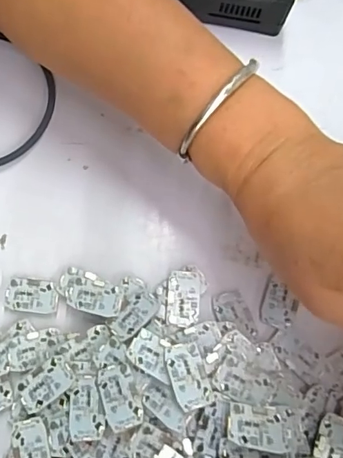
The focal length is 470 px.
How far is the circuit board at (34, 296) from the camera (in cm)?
26.9
